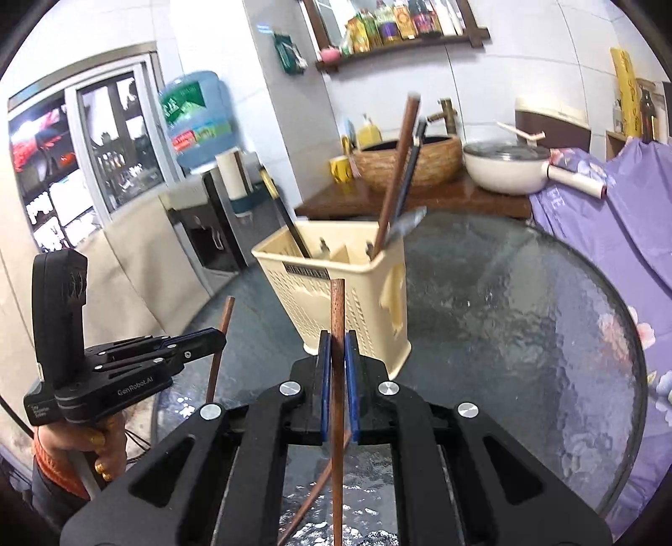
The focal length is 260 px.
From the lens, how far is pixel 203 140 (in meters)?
0.78

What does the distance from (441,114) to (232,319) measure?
96.4 centimetres

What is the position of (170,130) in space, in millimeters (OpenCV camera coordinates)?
(-646, -546, 742)

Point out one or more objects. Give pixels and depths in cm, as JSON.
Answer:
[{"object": "cream perforated utensil holder", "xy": [294, 293], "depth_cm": 25.8}]

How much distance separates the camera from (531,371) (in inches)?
8.25

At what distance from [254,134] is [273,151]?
0.12m

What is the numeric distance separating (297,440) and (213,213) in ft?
3.02

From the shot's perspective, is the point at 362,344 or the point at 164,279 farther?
the point at 164,279

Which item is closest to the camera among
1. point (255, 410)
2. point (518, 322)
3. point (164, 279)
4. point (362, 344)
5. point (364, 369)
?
point (255, 410)

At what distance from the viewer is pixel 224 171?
2.532 feet

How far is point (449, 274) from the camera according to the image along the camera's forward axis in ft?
1.29

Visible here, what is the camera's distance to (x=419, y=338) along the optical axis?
30.6cm

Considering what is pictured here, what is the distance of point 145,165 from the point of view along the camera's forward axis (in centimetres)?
87.0

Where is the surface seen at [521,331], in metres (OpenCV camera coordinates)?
(0.233, 0.076, 0.258)

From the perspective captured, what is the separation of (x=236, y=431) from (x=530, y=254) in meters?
0.50

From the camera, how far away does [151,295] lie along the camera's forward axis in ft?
3.00

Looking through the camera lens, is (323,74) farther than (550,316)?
Yes

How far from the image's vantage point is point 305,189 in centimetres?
99.1
